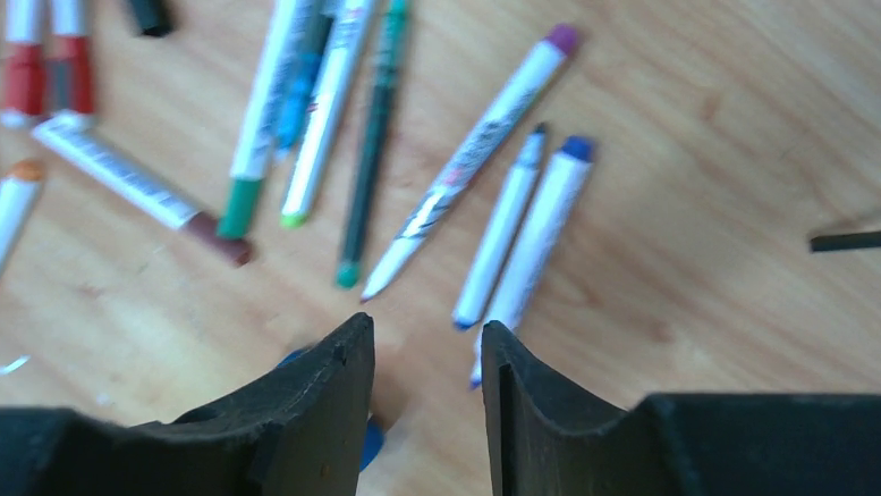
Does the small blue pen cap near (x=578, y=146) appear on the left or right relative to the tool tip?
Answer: Right.
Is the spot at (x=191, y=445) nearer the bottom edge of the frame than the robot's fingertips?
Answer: Yes.
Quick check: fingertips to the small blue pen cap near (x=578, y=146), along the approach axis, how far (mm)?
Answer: 58 mm.
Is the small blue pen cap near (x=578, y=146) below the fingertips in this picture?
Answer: No.
